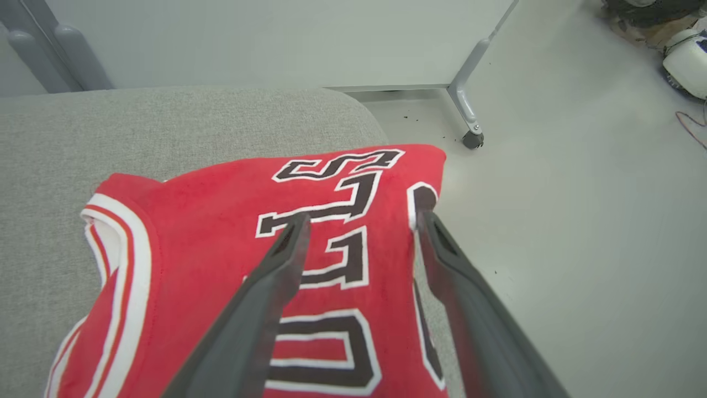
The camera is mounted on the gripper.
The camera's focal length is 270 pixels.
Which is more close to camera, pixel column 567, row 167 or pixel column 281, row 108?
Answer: Pixel column 281, row 108 is the nearer one.
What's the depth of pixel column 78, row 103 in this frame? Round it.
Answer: I'd say 0.24 m.
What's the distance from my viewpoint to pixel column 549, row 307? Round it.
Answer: Its depth is about 0.76 m.
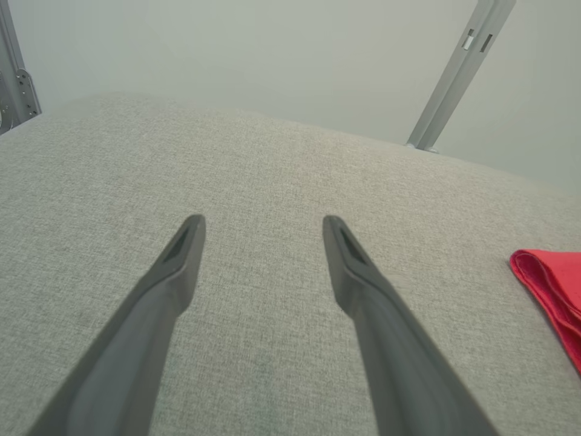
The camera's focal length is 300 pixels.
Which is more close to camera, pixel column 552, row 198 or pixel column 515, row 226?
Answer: Pixel column 515, row 226 is the nearer one.
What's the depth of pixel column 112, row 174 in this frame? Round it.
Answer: I'd say 0.22 m.
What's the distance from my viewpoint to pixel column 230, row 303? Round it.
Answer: Its depth is about 0.16 m.
